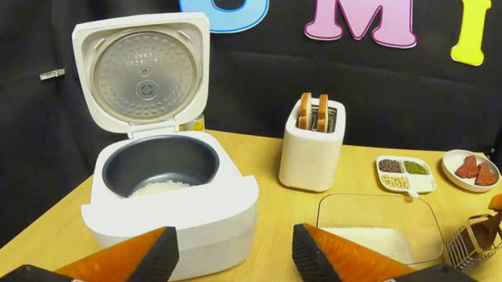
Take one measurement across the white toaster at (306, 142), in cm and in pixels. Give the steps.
Physical size: about 12.0 cm
Edge pixels: (283, 139), (340, 148)
Apparent size = sqrt((340 - 283)^2 + (148 - 139)^2) = 58 px
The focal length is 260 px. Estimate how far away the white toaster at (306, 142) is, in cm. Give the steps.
Depth = focal length * physical size / apparent size = 260 * 12.0 / 58 = 53.8 cm
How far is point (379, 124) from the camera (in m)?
0.769
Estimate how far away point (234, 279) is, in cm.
34.0
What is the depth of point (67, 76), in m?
0.883
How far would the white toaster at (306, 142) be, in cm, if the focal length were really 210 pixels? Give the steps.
Depth = focal length * physical size / apparent size = 210 * 12.0 / 58 = 43.4 cm
